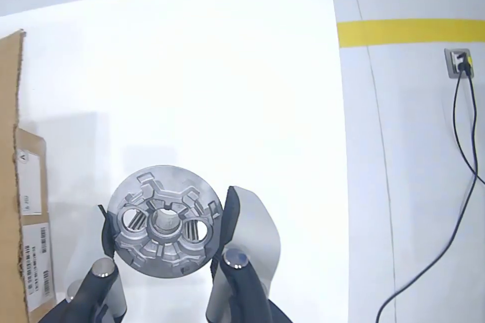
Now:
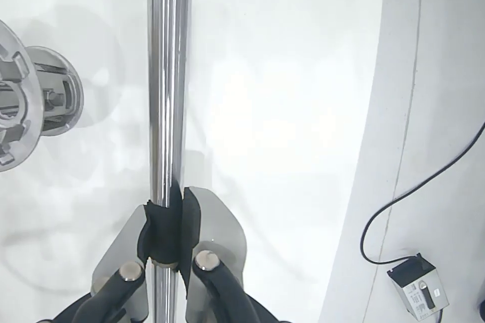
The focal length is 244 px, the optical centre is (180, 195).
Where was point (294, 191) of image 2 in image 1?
[321, 255]
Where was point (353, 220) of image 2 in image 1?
[365, 312]
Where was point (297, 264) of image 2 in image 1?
[328, 299]
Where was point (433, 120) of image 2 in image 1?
[411, 222]
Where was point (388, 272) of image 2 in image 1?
out of view
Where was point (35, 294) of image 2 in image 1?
out of view
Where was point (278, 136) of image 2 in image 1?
[310, 229]
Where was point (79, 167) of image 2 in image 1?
hidden
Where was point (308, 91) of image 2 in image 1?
[321, 210]
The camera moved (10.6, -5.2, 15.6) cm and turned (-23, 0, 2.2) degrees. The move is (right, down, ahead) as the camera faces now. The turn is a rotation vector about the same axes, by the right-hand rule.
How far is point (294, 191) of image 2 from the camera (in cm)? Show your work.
Match in image 1: (321, 255)
Lens distortion: small
With the camera's turn undone = (321, 255) rotated by (23, 0, -2.2) degrees = (320, 150)
Parallax in y = 150 − 191 = -41 px
Pixels from centre = 150 − 195 = -45 px
Depth = (focal length × move down − pixels from centre × move ahead) ÷ parallax = (244 × (-5.2) − (-45) × 15.6) ÷ (-41) = (-1268.8 − (-702)) ÷ (-41) = -566.8 ÷ (-41) = 13.8 cm
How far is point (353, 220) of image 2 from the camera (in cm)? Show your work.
Match in image 1: (365, 312)
Lens distortion: too large to triangulate
Depth by eye ≈ 75.7 cm
